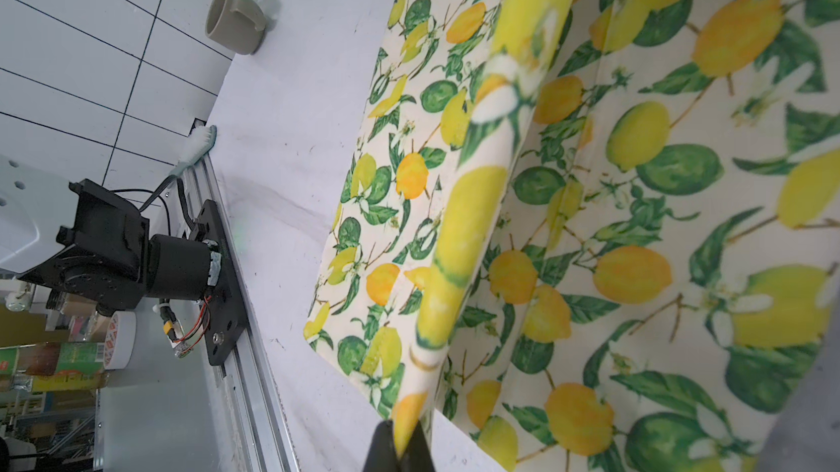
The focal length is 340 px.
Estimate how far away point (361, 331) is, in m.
0.207
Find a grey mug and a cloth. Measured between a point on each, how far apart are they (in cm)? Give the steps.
Grey mug: at (235, 16), depth ≈ 39.3 cm
Cloth: at (634, 282), depth ≈ 12.3 cm
Difference in the image plane ≈ 38.0 cm
Depth difference = 39.3 - 12.3 = 27.0 cm
Total distance = √(difference in the image plane² + depth difference²) = √(38.0² + 27.0²) = 46.6 cm
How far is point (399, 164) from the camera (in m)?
0.205
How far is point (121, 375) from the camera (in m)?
0.583
